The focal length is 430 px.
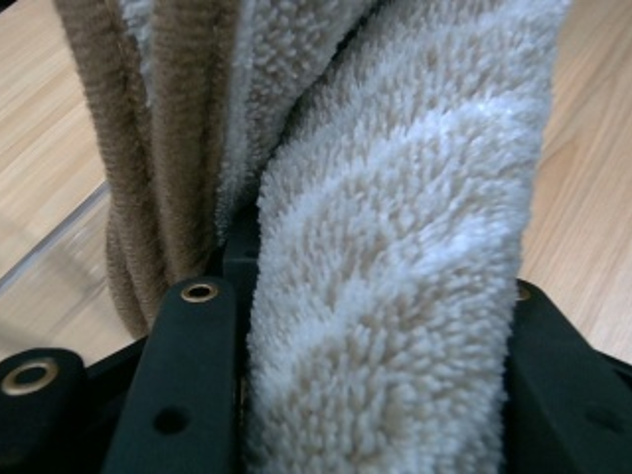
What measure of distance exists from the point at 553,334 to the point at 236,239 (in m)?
0.060

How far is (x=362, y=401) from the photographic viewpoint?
58 millimetres

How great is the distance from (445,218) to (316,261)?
2.1cm

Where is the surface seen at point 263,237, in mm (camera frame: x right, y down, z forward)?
(-10, 0, 84)

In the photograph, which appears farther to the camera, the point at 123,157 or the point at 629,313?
the point at 629,313

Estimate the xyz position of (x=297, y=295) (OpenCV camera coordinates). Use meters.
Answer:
(-0.003, 0.010, 0.071)

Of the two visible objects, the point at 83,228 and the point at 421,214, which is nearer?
the point at 421,214

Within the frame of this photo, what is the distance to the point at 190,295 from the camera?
0.264ft

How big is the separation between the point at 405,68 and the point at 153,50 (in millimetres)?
42

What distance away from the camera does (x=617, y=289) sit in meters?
0.174

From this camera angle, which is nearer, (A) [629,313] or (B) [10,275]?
(A) [629,313]

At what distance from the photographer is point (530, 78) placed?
0.234 feet

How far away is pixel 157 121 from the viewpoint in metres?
0.073

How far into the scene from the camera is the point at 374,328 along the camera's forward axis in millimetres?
62

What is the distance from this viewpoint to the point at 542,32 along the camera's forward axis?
7.3cm

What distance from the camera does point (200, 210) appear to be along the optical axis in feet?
0.286

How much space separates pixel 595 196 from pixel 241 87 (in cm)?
18.4
